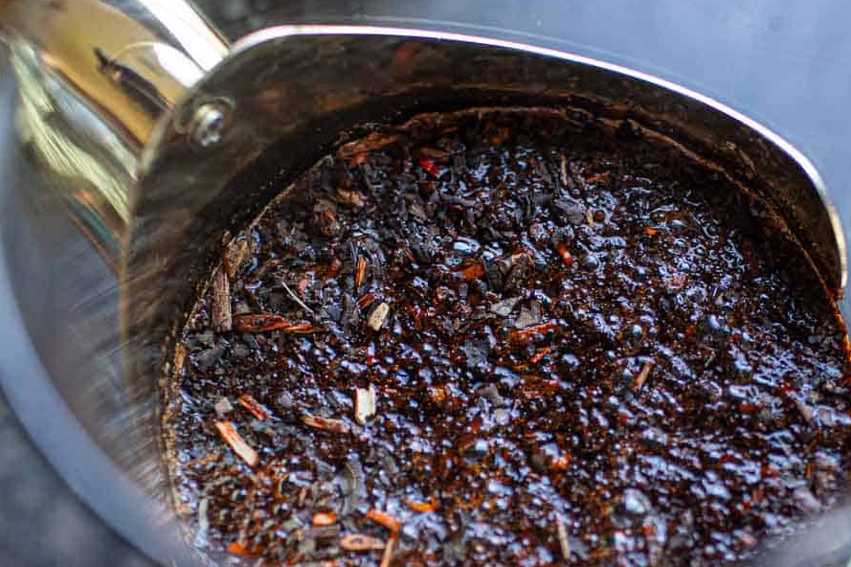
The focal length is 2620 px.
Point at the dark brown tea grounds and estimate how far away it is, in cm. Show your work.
Position in the image: (507, 375)
Edges: (171, 396), (849, 360)
Size in the image = √((849 − 171)² + (396 − 360)²) = 679 px
Real size ≈ 9.2 cm
Distance from the camera = focal length × real size / size in the image = 2620 × 9.2 / 679 = 35.5 cm
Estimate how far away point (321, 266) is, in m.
0.366
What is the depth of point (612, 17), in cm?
38.3
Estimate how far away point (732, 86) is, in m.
0.378
